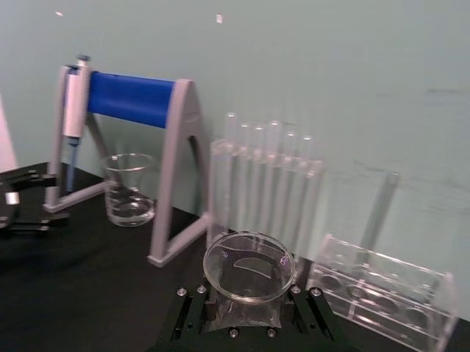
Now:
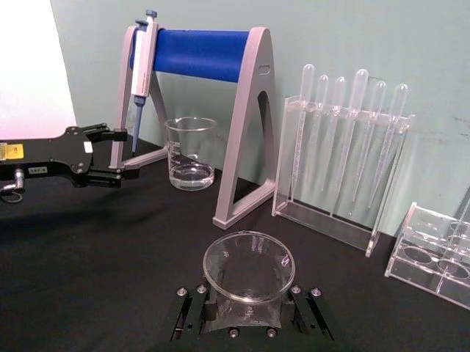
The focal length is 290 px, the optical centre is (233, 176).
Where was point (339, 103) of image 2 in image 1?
[259, 148]
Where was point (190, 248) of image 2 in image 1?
[123, 291]
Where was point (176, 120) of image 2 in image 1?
[114, 157]
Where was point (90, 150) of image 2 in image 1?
[14, 201]
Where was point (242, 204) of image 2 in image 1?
[177, 241]
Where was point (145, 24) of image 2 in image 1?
[76, 68]
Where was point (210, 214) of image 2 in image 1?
[145, 253]
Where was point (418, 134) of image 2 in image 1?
[328, 174]
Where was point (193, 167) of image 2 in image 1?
[133, 202]
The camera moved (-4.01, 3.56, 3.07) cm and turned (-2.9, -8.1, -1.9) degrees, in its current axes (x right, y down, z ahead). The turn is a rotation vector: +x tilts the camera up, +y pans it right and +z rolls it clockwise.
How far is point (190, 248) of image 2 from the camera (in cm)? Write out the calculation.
Same point in image 1: (123, 291)
Lens distortion: small
Without the rotation = (123, 291) rotated by (2.9, 8.1, 1.9) degrees = (166, 267)
Parallax in x = 166 - 190 = -24 px
Pixels from centre = 166 - 233 = -67 px
Depth = (focal length * move right - pixels from centre * move ahead) / parallax = (290 * (-4.01) - (-67) * 3.07) / (-24) = (-1162.9 - (-205.69)) / (-24) = -957.21 / (-24) = 39.9 cm
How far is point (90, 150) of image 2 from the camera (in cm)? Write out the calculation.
Same point in image 1: (14, 201)
Lens distortion: small
Without the rotation = (14, 201) rotated by (2.9, 8.1, 1.9) degrees = (73, 179)
Parallax in y = 179 - 150 = 29 px
Pixels from centre = 179 - 176 = 3 px
Depth = (focal length * move down - pixels from centre * move ahead) / parallax = (290 * 3.56 - 3 * 3.07) / 29 = (1032.4 - 9.21) / 29 = 1023.19 / 29 = 35.3 cm
